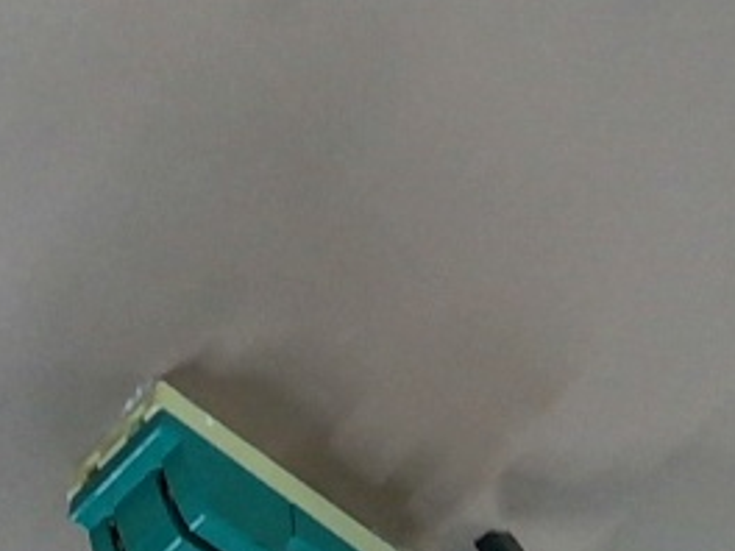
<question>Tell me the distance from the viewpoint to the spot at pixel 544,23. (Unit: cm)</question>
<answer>29.8 cm</answer>
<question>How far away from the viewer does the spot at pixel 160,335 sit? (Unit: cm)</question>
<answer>32.0 cm</answer>
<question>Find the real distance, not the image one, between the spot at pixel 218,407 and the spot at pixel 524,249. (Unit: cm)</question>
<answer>10.4 cm</answer>
